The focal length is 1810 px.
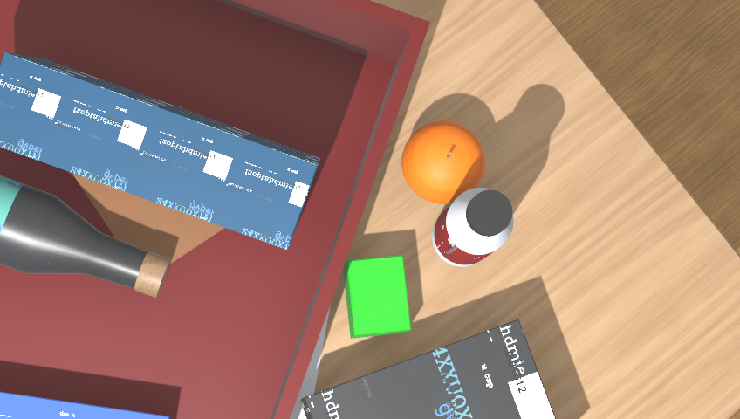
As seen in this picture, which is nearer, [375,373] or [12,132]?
[12,132]

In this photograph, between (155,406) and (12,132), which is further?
(155,406)

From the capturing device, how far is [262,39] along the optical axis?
1358mm

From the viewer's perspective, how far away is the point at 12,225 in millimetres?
1266

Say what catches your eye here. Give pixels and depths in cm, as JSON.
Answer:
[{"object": "bottle", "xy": [473, 227], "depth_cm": 121.4}, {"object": "block", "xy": [376, 296], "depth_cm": 130.3}]

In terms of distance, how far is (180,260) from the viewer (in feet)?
4.370

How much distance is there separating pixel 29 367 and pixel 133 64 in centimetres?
23.7

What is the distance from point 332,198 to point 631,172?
22.8 cm

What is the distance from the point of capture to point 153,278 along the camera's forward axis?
128.4 cm

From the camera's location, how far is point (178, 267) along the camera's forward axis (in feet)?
4.367

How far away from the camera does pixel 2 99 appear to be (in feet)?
3.863

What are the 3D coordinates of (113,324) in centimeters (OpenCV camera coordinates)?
(-18.8, 8.4, 132.2)

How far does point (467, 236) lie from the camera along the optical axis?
1239 millimetres

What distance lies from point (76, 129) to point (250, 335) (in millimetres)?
232

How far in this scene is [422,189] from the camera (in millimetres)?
1315

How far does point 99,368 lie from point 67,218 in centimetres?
11.7

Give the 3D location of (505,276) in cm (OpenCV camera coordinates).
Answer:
(10.2, 5.0, 135.3)

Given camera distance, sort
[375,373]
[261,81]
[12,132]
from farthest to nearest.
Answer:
[261,81]
[375,373]
[12,132]
